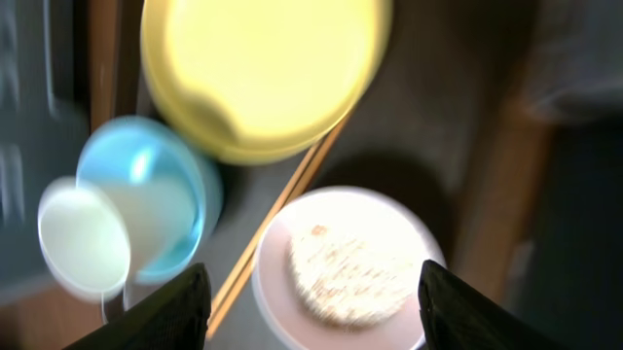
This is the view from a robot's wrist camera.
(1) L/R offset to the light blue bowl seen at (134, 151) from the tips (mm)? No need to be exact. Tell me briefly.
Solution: It's 144 mm left.
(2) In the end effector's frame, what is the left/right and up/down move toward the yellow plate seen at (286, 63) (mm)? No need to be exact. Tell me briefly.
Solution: Shift it 17 mm left and 48 mm up.
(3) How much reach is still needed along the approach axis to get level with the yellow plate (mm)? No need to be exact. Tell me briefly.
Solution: 174 mm more.
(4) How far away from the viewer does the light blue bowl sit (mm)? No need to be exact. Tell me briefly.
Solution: It's 258 mm away.
